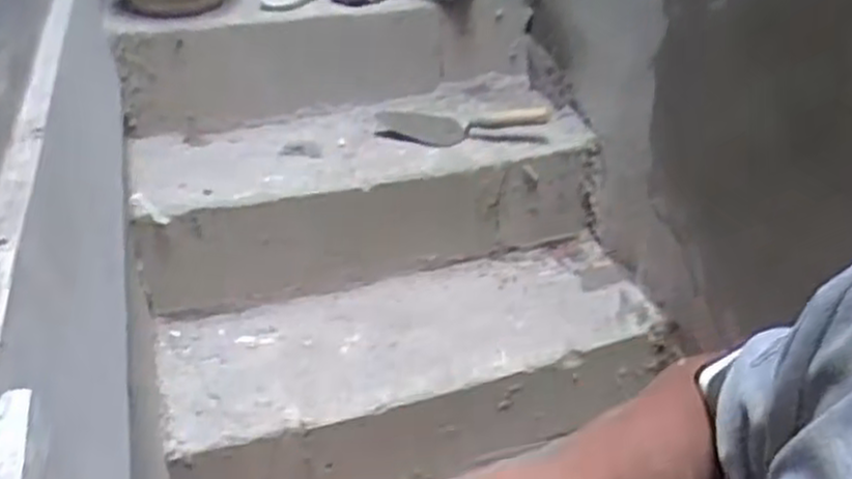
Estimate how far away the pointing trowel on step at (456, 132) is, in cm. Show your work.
Edges: (377, 120), (552, 114)
Actual size ≈ 32.1 cm
Apparent size = sqrt((552 - 377)^2 + (120 - 114)^2) = 175 px
Focal length ≈ 810 px
Depth = focal length * actual size / apparent size = 810 * 32.1 / 175 = 148.6 cm
